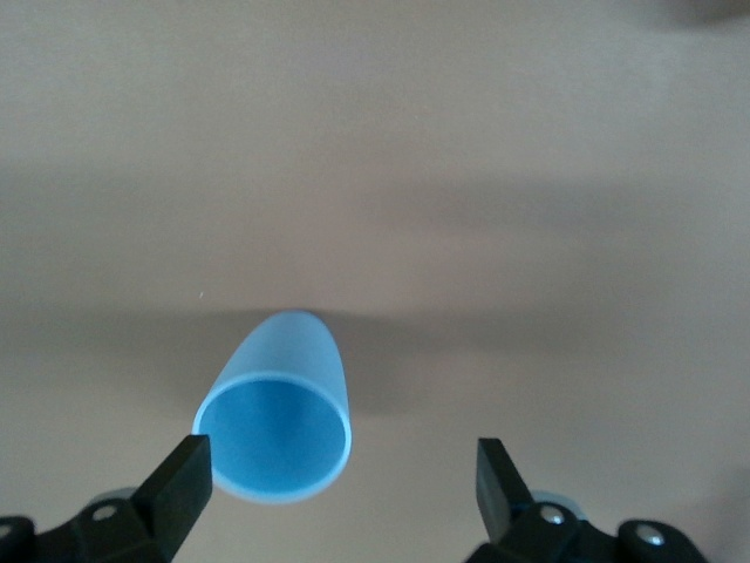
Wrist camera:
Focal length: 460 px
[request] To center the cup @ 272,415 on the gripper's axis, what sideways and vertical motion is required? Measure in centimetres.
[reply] The gripper should go 5.6 centimetres to the left and 4.1 centimetres down.
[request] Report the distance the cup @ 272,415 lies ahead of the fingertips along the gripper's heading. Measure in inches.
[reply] 4.9 inches ahead.
